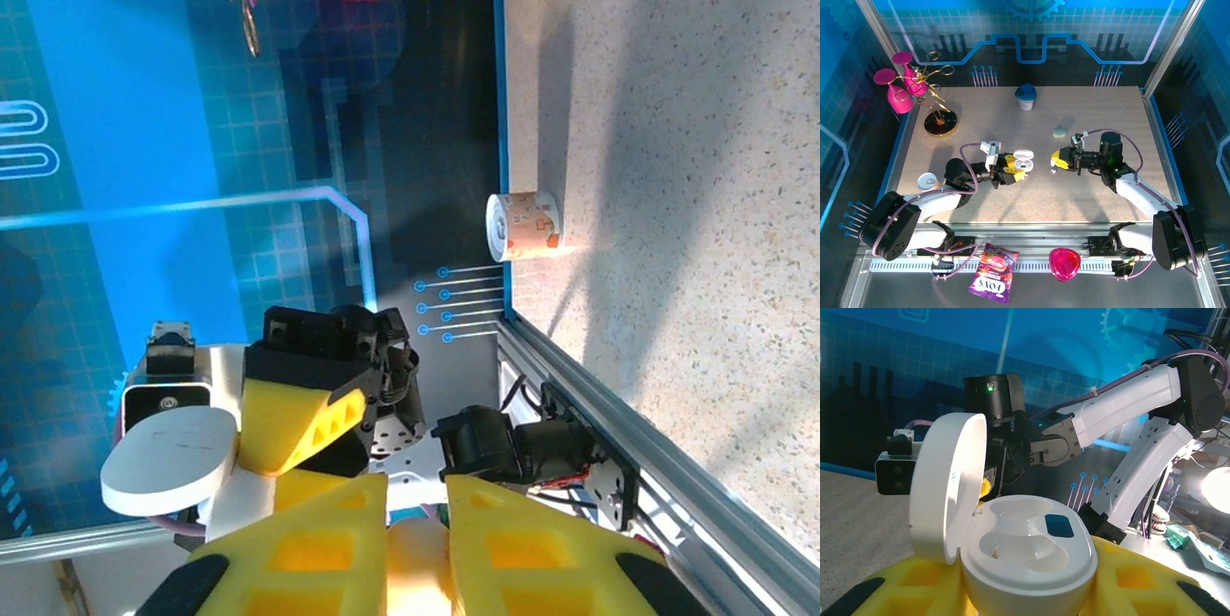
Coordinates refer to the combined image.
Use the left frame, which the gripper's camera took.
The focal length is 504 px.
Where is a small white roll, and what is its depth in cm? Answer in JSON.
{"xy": [523, 225], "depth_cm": 52.6}
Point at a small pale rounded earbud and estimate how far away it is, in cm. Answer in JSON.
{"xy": [414, 561], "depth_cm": 9.1}
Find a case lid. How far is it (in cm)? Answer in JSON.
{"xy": [168, 451], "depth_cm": 17.0}
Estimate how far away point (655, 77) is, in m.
0.346
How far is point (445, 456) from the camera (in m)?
0.499
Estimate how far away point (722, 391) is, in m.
0.315
